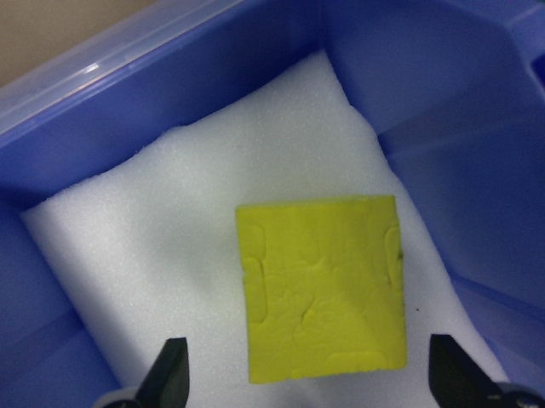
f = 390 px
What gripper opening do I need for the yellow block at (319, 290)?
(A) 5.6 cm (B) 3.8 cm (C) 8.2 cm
(A)
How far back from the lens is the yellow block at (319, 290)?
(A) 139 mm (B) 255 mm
(A)
